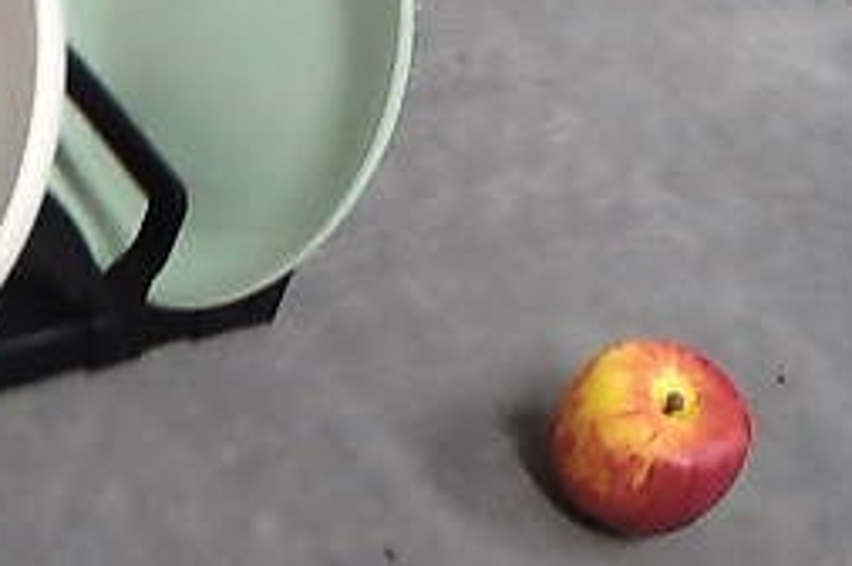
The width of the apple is 7.2 cm.
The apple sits 56.6 cm from the camera.
